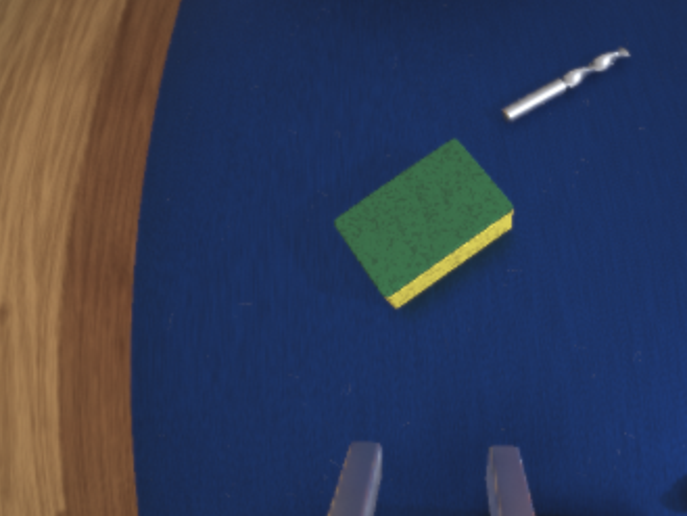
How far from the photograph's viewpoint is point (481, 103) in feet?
1.230

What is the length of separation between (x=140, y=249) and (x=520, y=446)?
1.128ft

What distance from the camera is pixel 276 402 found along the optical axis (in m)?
0.353

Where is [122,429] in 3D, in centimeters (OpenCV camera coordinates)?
(-34.3, 24.6, 70.0)

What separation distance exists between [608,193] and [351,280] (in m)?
0.194

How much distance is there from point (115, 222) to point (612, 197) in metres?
0.710

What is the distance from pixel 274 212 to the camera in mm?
398

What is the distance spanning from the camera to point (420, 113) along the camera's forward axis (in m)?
0.387

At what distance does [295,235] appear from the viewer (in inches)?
15.21

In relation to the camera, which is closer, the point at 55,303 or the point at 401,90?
the point at 401,90

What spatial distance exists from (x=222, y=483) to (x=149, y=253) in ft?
0.654

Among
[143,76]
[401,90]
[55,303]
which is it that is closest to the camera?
[401,90]

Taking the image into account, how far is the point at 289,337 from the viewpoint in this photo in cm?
36.4

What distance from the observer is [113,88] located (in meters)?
0.780

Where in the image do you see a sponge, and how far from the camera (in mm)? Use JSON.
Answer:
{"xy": [424, 222], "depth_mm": 319}

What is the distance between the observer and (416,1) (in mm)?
426

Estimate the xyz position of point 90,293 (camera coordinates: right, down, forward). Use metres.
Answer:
(-0.372, 0.044, 0.693)
